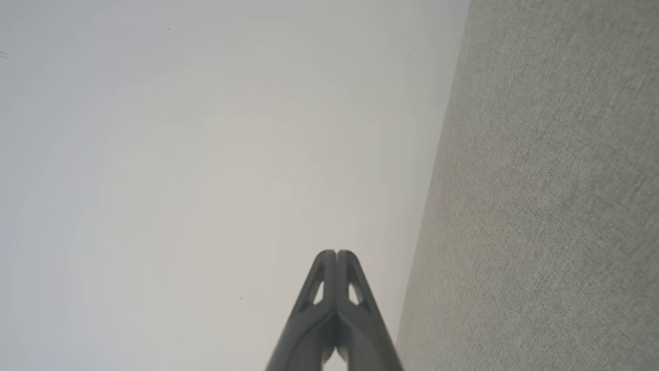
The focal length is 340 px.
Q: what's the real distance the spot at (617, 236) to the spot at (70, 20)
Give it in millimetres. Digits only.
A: 569
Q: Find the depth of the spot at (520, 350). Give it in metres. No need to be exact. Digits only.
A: 0.21
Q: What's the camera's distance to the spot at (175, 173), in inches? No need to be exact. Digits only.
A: 20
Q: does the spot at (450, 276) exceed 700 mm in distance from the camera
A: No.
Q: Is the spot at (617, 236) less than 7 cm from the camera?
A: No.
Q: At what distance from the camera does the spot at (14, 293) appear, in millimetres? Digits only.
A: 566
